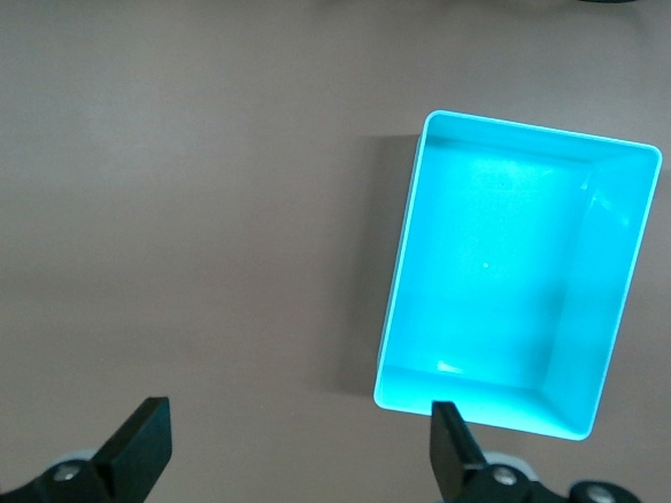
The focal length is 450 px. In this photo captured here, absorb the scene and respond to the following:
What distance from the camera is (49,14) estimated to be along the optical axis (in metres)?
0.537

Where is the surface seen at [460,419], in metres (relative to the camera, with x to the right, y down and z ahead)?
(0.037, 0.049, 0.130)

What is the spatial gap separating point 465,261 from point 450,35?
0.275m

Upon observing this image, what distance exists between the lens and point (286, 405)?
1.961ft

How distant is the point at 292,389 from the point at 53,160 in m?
0.429

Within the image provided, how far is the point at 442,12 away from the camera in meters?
0.524

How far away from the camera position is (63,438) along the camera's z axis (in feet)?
2.015

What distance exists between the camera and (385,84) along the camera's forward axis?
53.7 centimetres

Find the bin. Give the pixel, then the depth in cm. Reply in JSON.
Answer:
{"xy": [608, 292], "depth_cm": 48.8}

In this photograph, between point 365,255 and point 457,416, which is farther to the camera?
point 365,255

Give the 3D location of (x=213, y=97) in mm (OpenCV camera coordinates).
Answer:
(-151, -191, 545)

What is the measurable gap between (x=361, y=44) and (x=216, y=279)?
344mm

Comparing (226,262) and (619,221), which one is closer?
(619,221)

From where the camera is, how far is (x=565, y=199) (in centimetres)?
54.8

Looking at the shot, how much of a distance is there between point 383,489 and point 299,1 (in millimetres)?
642

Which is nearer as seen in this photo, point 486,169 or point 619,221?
point 619,221

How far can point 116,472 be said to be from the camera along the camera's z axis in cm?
11.3

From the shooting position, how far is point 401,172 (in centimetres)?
55.1
